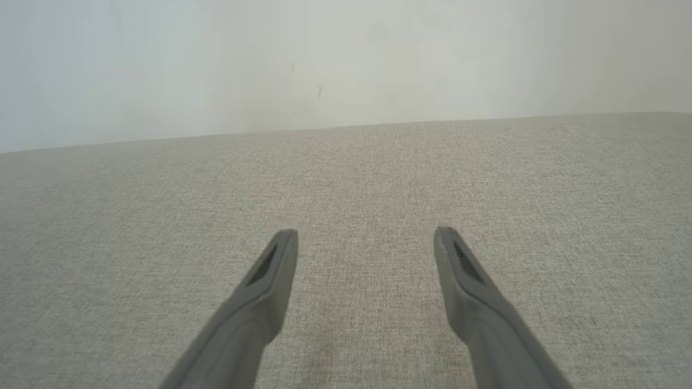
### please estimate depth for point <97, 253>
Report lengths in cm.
About 20.8 cm

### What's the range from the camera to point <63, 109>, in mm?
About 620 mm

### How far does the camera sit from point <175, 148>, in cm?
About 34.9 cm

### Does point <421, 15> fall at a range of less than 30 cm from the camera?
No

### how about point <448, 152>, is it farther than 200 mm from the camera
Yes

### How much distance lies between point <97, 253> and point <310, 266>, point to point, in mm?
About 131 mm

